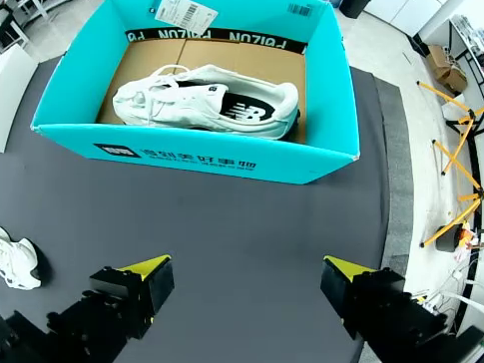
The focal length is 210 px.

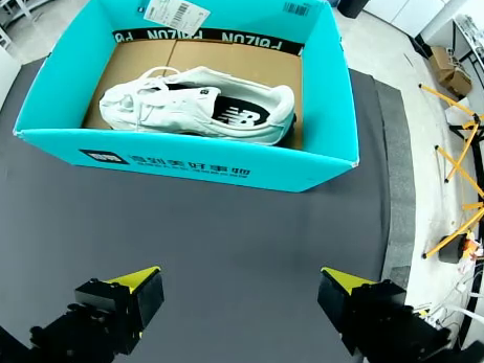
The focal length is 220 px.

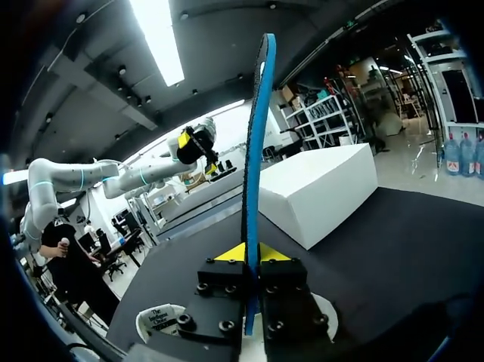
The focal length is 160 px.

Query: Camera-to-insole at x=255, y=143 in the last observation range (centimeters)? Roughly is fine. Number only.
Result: 8
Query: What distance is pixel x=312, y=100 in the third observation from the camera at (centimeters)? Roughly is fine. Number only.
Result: 311
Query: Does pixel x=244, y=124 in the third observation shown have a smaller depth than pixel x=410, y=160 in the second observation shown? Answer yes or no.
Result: no
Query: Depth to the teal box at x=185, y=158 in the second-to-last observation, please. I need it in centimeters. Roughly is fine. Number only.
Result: 22
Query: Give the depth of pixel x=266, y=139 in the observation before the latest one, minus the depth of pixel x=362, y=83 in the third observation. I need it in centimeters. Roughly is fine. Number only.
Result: -313
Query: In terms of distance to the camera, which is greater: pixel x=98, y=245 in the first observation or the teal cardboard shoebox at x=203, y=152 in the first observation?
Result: pixel x=98, y=245 in the first observation
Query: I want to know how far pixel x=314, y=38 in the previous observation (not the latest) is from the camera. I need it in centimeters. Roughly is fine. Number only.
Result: 30
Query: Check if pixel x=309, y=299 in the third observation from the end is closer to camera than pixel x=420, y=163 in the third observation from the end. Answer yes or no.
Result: yes
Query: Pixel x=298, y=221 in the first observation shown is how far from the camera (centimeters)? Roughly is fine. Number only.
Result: 32
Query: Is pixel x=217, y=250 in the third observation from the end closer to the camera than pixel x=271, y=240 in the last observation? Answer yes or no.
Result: yes
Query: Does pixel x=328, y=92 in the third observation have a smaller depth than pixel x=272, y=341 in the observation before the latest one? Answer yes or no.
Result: no
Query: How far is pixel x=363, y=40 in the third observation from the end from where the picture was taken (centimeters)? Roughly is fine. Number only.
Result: 142
